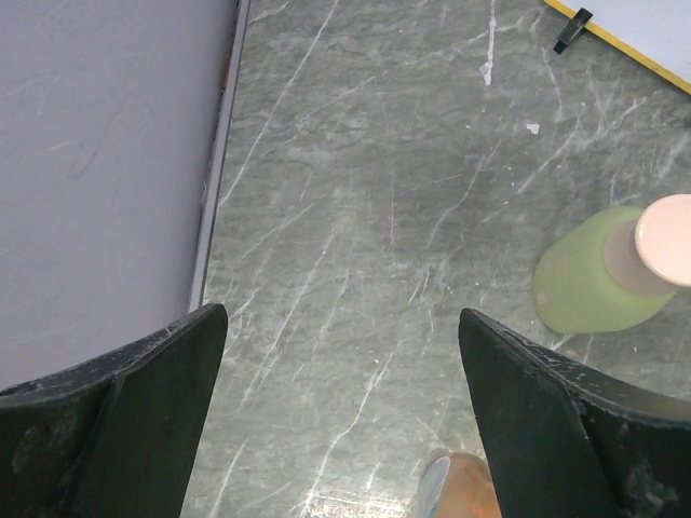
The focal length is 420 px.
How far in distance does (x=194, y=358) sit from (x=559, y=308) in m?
0.29

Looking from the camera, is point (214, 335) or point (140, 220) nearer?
point (214, 335)

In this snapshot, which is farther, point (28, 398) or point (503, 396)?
point (503, 396)

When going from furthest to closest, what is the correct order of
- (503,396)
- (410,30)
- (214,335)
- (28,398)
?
(410,30)
(214,335)
(503,396)
(28,398)

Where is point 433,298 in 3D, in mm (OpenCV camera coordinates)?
(84, 35, 401)

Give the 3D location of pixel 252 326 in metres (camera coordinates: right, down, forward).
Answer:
(-0.093, 0.065, 0.425)

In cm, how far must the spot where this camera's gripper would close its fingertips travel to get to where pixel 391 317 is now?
26.1

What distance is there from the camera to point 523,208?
404mm

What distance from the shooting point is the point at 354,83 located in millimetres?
459

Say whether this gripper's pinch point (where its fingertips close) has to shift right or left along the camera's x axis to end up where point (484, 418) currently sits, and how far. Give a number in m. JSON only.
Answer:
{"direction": "right", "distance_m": 0.039}

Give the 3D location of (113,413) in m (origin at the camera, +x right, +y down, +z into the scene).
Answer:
(-0.043, 0.028, 0.078)

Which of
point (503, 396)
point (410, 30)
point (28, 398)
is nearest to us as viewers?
point (28, 398)

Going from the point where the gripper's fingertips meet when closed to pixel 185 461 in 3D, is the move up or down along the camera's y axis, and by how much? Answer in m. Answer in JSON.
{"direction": "down", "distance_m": 0.035}

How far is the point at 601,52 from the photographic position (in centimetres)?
42.0

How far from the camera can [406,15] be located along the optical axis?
464 millimetres

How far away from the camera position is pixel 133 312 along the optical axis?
1.267 ft

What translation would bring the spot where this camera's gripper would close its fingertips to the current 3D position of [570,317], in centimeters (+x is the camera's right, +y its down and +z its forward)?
(17.0, 2.4, 16.9)

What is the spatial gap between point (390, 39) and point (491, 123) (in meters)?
0.15

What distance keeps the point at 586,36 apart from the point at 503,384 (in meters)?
0.46

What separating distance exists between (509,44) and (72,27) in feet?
1.30

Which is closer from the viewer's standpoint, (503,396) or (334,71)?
(503,396)

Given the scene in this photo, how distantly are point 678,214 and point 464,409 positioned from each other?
0.778ft

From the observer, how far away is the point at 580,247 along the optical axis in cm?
28.2

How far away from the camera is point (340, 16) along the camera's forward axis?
478mm

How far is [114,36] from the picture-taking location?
0.34 m

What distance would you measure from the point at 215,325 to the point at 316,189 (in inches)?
12.58

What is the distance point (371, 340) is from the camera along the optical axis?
40.4cm
